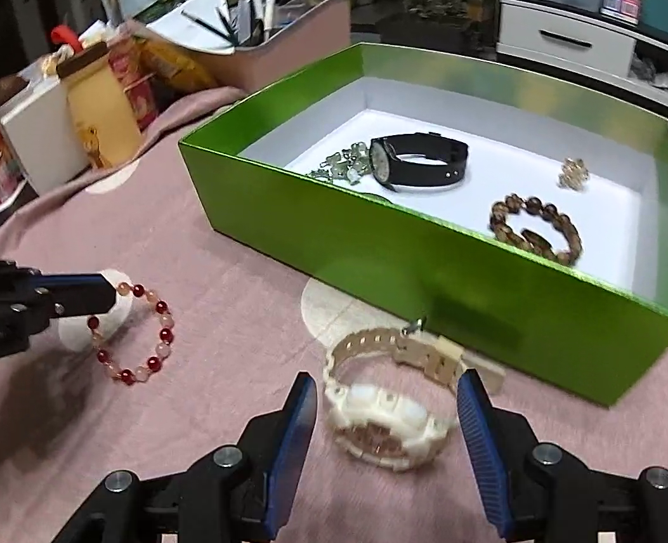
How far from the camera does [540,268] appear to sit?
120 mm

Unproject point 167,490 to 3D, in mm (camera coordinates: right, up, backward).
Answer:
(-40, -49, -73)

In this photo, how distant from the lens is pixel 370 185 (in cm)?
28.0

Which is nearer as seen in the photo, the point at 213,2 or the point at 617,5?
the point at 213,2

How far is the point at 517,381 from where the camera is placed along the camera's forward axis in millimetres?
166

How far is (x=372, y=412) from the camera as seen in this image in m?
0.129

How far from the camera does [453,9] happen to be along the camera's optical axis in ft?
4.934

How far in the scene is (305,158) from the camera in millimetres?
317

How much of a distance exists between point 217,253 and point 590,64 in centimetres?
172.5

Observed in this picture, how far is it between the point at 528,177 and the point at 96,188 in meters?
0.412

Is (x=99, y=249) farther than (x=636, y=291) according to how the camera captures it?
Yes

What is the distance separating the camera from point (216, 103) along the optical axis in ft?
1.370

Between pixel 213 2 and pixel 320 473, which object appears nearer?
pixel 320 473

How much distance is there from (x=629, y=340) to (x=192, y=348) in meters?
0.212

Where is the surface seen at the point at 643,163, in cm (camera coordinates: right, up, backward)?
(23.3, 8.7, -22.2)

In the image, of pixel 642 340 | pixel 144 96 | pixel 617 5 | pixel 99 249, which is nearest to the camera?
pixel 642 340

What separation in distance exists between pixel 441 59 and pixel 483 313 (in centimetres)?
23.3

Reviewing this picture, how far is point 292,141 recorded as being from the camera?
11.99 inches

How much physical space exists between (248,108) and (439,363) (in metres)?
0.209

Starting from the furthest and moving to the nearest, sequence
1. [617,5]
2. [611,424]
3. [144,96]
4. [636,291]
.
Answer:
1. [617,5]
2. [144,96]
3. [636,291]
4. [611,424]

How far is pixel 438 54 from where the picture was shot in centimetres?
28.0

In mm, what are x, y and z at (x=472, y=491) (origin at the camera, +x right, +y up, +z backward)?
(55, -92, -136)

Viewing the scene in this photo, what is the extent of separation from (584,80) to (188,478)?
6.156ft
